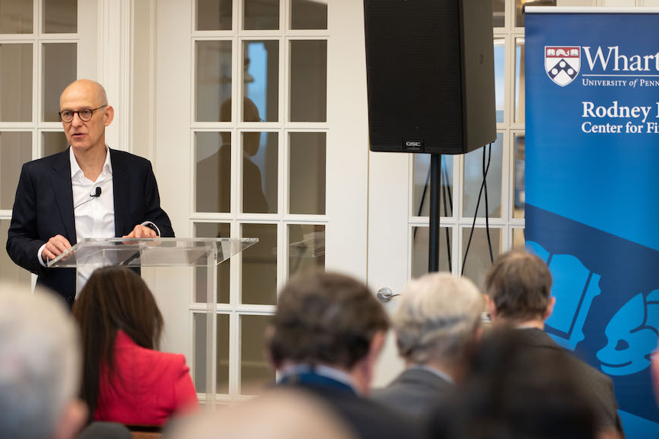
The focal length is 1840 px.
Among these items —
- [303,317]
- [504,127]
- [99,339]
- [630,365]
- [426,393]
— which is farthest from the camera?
[504,127]

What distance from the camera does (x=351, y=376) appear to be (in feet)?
10.6

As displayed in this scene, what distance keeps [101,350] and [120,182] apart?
2460mm

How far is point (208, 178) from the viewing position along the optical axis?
8.50 meters

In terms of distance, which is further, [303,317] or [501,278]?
[501,278]

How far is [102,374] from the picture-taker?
15.5 feet

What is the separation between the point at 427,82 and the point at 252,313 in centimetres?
213

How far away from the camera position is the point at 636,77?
6869 mm

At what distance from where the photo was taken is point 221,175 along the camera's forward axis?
8494 millimetres

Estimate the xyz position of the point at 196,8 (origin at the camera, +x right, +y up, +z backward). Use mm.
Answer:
(-617, 977, -8505)

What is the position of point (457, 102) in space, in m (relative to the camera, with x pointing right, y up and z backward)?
(0.47, 0.42, -6.68)

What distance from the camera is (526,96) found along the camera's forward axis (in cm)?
697

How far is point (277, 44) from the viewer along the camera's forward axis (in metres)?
8.39

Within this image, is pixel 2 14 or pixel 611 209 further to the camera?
pixel 2 14

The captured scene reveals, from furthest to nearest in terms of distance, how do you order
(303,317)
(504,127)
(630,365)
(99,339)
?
(504,127), (630,365), (99,339), (303,317)

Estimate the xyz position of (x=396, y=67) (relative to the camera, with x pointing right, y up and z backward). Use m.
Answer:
(0.25, 0.56, -6.77)

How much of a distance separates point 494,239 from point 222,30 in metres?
1.59

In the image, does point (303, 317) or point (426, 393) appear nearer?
point (303, 317)

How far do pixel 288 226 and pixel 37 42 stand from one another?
146 cm

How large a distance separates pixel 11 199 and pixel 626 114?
126 inches

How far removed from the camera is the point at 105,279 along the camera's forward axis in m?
4.97

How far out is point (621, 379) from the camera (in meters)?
6.86

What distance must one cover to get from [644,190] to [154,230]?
6.12 feet
